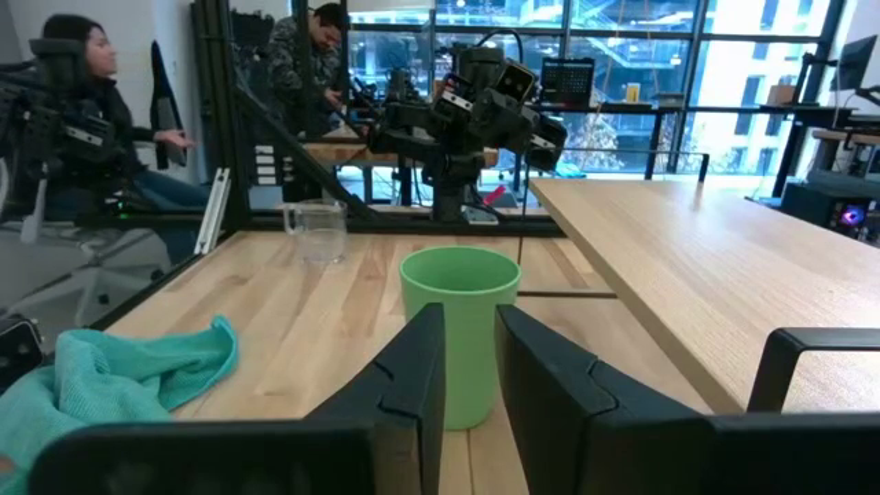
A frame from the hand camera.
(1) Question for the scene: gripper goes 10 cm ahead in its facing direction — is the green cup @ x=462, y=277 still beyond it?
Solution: yes
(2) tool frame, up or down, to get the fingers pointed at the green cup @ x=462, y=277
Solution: down
